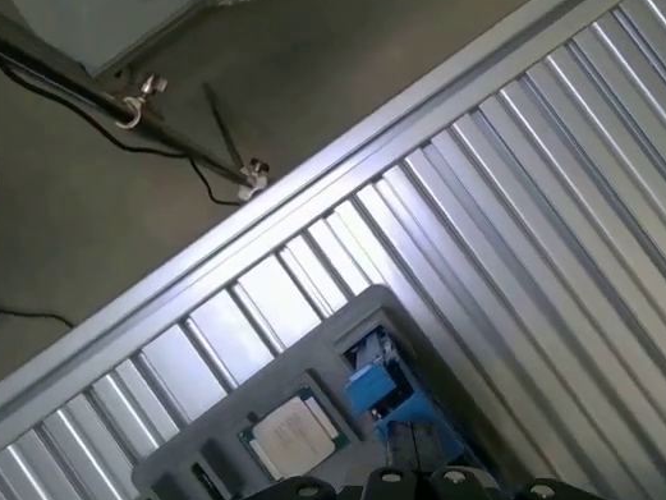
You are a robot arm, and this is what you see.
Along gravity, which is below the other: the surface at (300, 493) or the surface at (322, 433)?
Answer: surface at (322, 433)
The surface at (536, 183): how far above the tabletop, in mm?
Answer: 0
